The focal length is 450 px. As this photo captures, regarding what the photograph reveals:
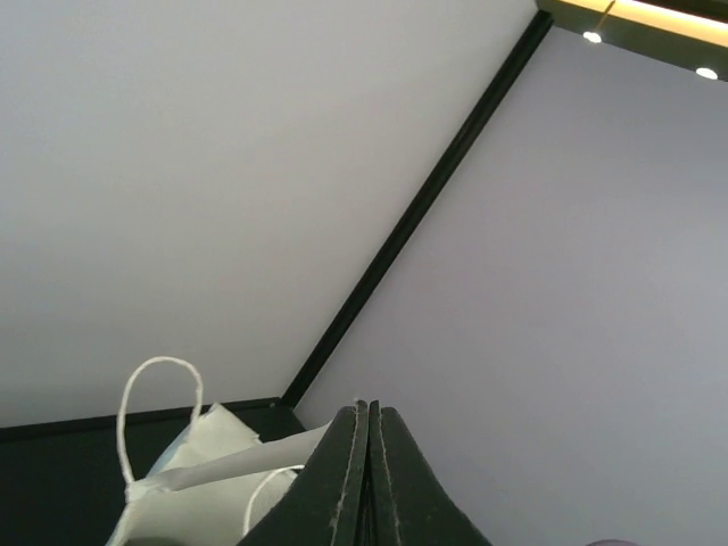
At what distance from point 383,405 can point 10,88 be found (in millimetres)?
759

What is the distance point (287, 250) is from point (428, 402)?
39.5cm

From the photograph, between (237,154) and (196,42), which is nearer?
(196,42)

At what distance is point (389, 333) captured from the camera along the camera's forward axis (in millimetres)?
925

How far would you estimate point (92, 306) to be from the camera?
573mm

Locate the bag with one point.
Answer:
[171, 501]

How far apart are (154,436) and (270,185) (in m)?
0.439

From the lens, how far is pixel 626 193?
72.2 cm

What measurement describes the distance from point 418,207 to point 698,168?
1.541ft

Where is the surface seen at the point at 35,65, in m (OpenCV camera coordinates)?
(-0.294, -0.188, 0.394)

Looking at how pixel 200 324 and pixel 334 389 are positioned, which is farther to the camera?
pixel 334 389

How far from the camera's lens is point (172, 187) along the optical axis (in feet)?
1.798

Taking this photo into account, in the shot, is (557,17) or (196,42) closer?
(196,42)

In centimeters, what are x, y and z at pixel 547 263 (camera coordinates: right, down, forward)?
(31.7, -2.2, 77.3)

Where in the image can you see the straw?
(216, 473)

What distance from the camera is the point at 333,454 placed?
0.069 meters

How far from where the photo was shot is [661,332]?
664 millimetres

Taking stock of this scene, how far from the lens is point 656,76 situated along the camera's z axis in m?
0.723

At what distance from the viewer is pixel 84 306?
1.853 ft
